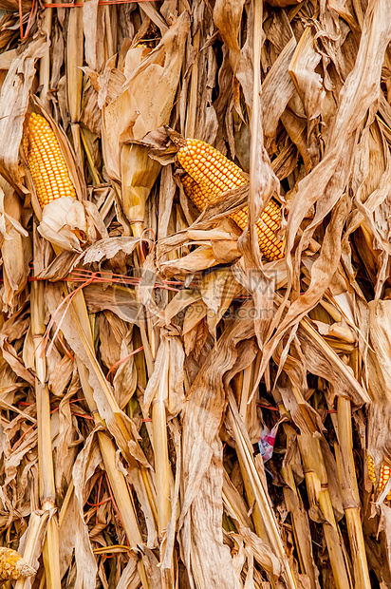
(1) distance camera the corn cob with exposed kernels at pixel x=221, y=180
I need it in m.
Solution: 0.801 meters
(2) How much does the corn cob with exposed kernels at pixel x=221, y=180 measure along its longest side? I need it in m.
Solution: 0.177 meters
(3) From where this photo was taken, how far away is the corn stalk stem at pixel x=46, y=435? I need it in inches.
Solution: 32.6 inches
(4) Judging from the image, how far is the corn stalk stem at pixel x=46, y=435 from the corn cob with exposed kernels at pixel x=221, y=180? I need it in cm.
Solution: 34.8 centimeters
